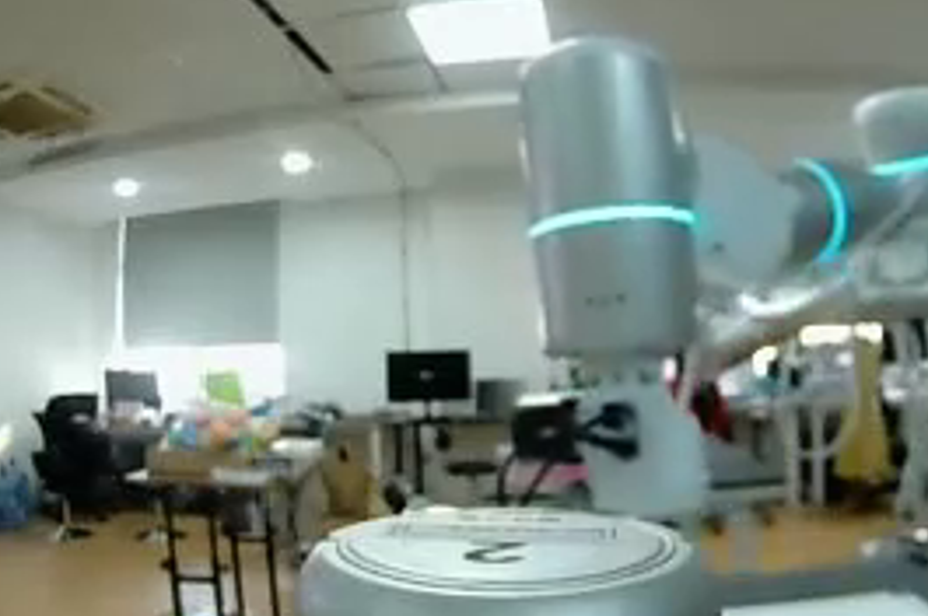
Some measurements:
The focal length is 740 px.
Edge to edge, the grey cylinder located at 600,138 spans 9.7 cm.
